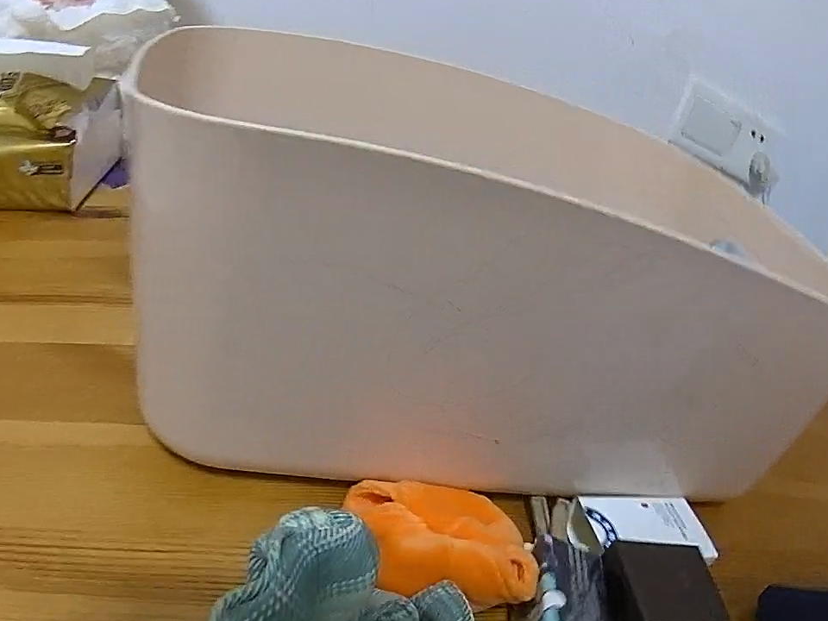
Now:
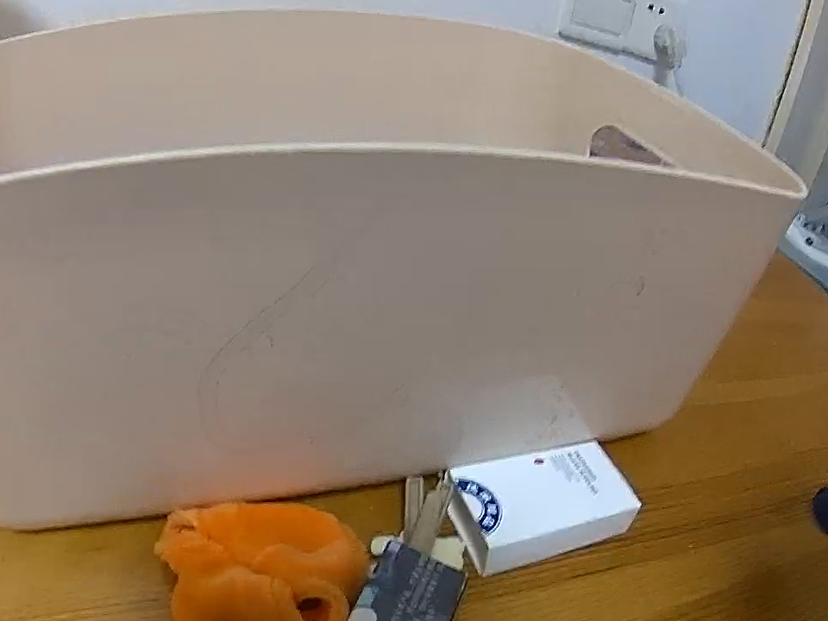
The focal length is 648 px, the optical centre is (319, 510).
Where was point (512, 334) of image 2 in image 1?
[664, 390]
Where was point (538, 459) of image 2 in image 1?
[644, 503]
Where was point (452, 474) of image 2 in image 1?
[579, 500]
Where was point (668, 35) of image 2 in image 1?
[764, 162]
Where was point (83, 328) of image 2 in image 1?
[372, 293]
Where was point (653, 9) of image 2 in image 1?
[755, 135]
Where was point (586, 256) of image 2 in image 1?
[731, 341]
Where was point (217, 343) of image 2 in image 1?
[465, 338]
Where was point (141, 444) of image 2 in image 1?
[361, 409]
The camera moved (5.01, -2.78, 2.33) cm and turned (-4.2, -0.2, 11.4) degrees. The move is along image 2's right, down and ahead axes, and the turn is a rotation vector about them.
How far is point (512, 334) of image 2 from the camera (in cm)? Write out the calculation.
In image 1: (664, 390)
Lens distortion: too large to triangulate
Estimated depth ≈ 15.4 cm
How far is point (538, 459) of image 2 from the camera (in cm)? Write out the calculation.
In image 1: (644, 503)
Lens distortion: too large to triangulate
Estimated depth ≈ 20.2 cm
